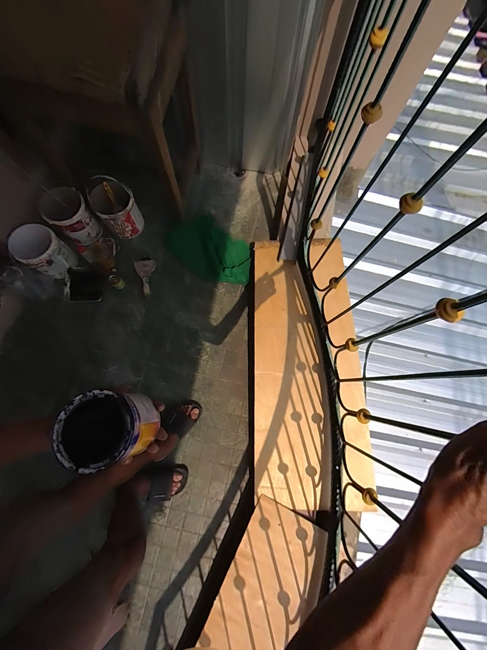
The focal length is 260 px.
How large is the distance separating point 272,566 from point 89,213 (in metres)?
1.592

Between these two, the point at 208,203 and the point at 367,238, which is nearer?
the point at 208,203

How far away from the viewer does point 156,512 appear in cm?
105.7

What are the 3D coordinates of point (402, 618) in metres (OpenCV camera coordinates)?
(0.118, 0.218, 0.193)

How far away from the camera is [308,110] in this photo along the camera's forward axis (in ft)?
3.894

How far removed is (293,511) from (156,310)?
1003mm

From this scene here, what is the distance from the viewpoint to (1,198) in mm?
1073

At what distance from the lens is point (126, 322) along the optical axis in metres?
1.233

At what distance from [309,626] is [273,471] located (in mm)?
797

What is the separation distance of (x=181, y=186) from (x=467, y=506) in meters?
1.461

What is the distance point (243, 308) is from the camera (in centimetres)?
124.3

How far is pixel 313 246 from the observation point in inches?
46.94

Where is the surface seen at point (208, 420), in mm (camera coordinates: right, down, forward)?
(-154, 417, 1132)

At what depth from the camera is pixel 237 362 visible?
1.193m

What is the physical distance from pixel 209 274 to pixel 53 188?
0.766 meters

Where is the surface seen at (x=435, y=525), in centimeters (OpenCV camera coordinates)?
(14.9, 15.6, 20.2)

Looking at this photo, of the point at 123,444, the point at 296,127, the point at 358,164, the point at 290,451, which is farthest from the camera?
the point at 358,164

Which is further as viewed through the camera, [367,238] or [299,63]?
[367,238]

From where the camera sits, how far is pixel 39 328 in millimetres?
1201

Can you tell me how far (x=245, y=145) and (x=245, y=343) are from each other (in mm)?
1029

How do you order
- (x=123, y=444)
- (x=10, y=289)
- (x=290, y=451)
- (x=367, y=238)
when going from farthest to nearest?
1. (x=367, y=238)
2. (x=10, y=289)
3. (x=290, y=451)
4. (x=123, y=444)

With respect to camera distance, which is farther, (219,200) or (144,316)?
(219,200)

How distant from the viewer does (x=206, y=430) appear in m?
1.126
